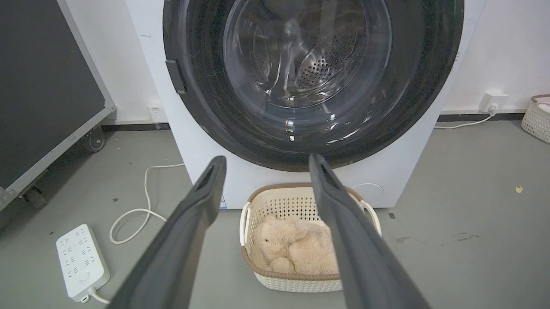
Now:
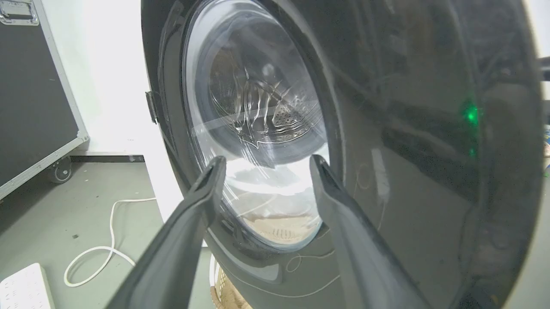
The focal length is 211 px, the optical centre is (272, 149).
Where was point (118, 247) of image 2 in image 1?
[154, 209]
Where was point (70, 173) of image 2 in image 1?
[103, 142]
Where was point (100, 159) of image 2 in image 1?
[129, 127]
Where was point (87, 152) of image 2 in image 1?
[115, 121]
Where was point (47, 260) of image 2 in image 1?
[93, 222]
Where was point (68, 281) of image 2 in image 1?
[114, 239]
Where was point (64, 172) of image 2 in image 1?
[98, 141]
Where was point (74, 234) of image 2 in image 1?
[114, 197]
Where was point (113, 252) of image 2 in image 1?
[150, 213]
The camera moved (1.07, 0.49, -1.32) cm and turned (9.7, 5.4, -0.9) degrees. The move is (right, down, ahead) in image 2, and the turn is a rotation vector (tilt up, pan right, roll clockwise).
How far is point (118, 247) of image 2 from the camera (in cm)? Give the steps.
Same point in image 1: (154, 209)
Lens distortion: small
Corrected for the turn = (154, 209) rotated by (-9.7, -5.4, 0.9) degrees = (116, 253)
Shift in y = 253 - 247 = 6 px, too small to triangulate
Estimated depth: about 65.9 cm
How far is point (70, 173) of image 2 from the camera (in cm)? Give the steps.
Same point in image 1: (103, 142)
Lens distortion: too large to triangulate
Estimated depth: about 99.1 cm
